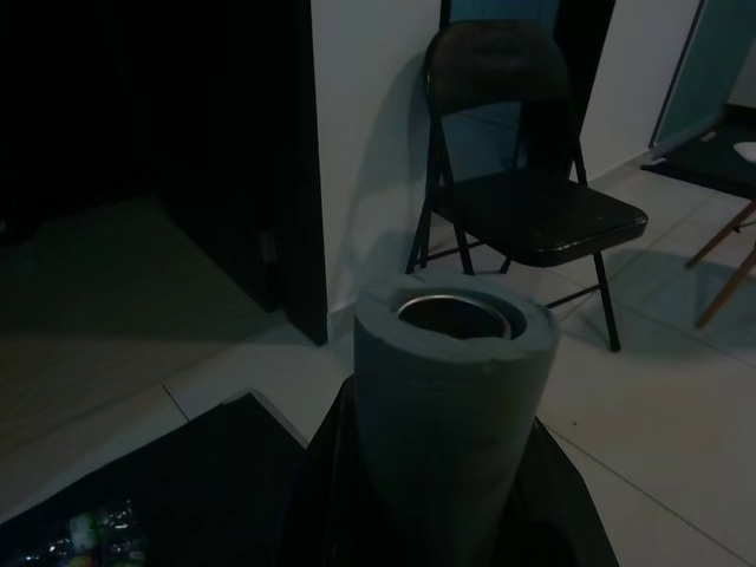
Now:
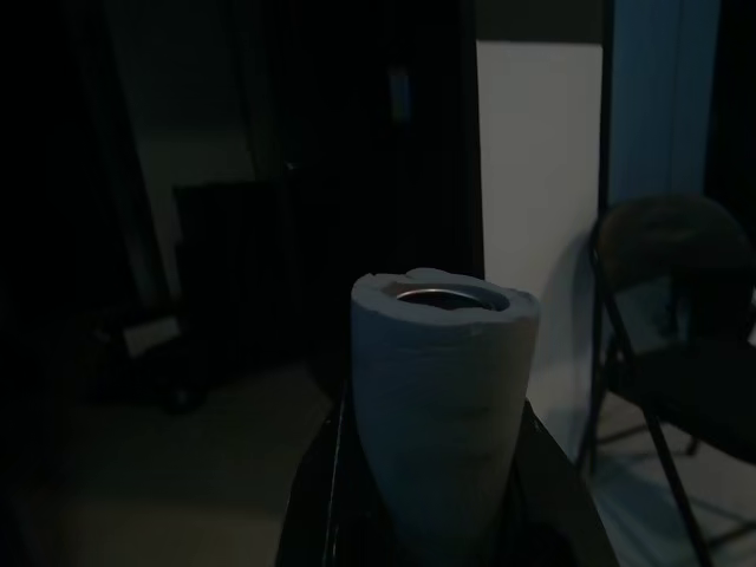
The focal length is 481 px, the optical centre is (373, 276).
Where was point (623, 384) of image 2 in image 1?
[443, 205]
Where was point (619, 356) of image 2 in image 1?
[441, 180]
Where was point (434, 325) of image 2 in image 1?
on the gripper
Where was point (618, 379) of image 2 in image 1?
[439, 202]
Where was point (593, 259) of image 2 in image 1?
[426, 81]
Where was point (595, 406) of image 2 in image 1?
[421, 227]
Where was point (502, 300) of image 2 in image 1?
on the gripper
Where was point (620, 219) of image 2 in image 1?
[456, 40]
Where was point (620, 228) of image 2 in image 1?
[455, 50]
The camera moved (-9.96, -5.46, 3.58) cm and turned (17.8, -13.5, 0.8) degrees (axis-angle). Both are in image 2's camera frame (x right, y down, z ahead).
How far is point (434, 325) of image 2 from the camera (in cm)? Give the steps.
In image 1: it moves with the camera, so can't triangulate
Depth by eye ≈ 5.9 cm
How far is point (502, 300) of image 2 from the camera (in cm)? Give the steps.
In image 1: it moves with the camera, so can't triangulate
Depth by eye ≈ 7.6 cm
